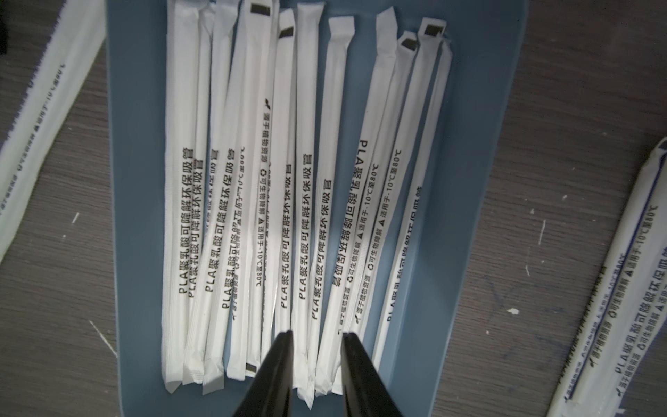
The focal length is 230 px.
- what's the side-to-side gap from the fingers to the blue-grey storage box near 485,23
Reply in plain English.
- It's 7.9 cm right.
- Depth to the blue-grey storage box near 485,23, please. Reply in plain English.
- Approximately 11.7 cm.
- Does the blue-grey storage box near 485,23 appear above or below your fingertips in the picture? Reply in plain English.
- The blue-grey storage box near 485,23 appears above the fingertips in the picture.
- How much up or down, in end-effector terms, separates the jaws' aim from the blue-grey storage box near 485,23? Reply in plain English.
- Nudge it 11.3 cm up.
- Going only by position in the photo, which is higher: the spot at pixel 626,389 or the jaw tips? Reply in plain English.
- The jaw tips are higher in the photo.
